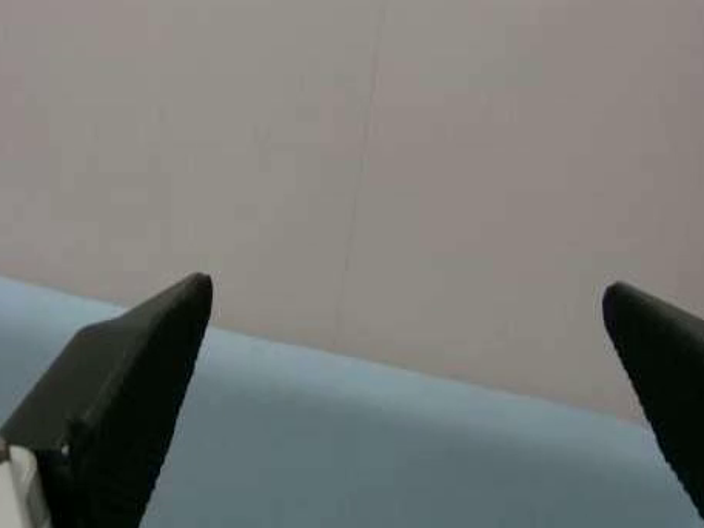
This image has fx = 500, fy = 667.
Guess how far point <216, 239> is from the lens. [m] Somewhere near 0.788 meters.
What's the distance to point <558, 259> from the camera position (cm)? 82.4 centimeters.
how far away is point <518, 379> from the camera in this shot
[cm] 83.5 centimeters from the camera.
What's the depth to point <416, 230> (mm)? Estimated at 816 millimeters.
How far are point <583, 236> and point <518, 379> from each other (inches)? My estimate is 8.2 inches.
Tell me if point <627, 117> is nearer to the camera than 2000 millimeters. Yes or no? yes
